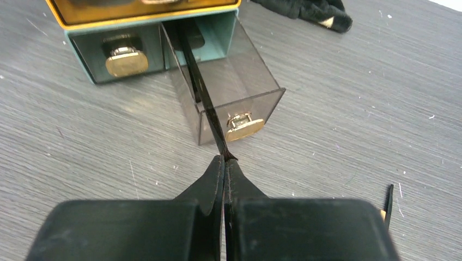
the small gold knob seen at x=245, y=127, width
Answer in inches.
0.9 inches
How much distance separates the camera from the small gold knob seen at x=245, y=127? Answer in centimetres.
21.1 centimetres
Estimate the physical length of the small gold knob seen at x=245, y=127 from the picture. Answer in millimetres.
32 millimetres
